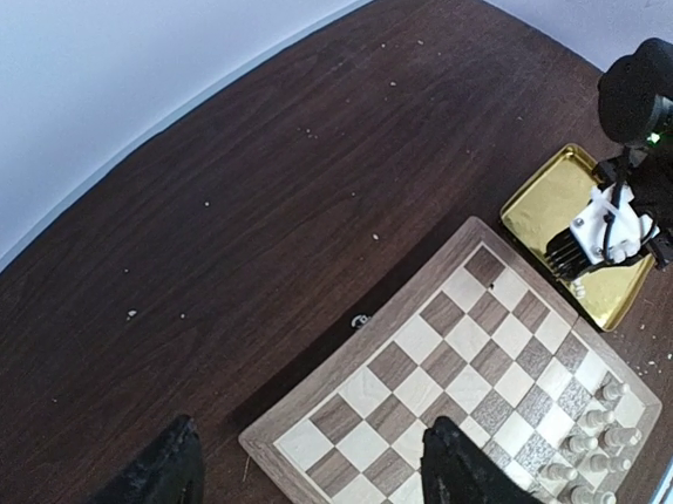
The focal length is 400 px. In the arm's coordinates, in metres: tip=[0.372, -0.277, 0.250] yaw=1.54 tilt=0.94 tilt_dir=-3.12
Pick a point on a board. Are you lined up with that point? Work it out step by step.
Board: pixel (476, 345)
Where the gripper would land if lowered straight down: (328, 438)
Error right in the picture: about 0.124 m
Error up in the picture: about 0.069 m
Picture right, in the arm's axes = (cos(yaw), sin(yaw)) = (cos(1.54), sin(1.54)) = (0.031, 1.000)
Picture up, in the arm's axes = (-sin(yaw), cos(yaw)) = (-1.000, 0.031)
Move = error right * picture right + error up * picture up = 0.124 * (0.031, 1.000) + 0.069 * (-1.000, 0.031) = (-0.065, 0.126) m
New position = tip + move = (0.372, -0.277) + (-0.065, 0.126) = (0.307, -0.151) m
Length of the move = sqrt((-0.065)^2 + 0.126^2) = 0.142 m
Lined up (within 0.02 m)? 0.142 >= 0.02, so no
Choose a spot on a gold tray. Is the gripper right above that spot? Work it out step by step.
Gold tray: pixel (544, 205)
Where the gripper would land if lowered straight down: (328, 438)
Error right in the picture: about 0.242 m
Error up in the picture: about 0.220 m
Picture right, in the arm's axes = (cos(yaw), sin(yaw)) = (cos(1.54), sin(1.54)) = (0.031, 1.000)
Picture up, in the arm's axes = (-sin(yaw), cos(yaw)) = (-1.000, 0.031)
Move = error right * picture right + error up * picture up = 0.242 * (0.031, 1.000) + 0.220 * (-1.000, 0.031) = (-0.212, 0.249) m
New position = tip + move = (0.372, -0.277) + (-0.212, 0.249) = (0.160, -0.028) m
Length of the move = sqrt((-0.212)^2 + 0.249^2) = 0.327 m
Lined up (within 0.02 m)? 0.327 >= 0.02, so no
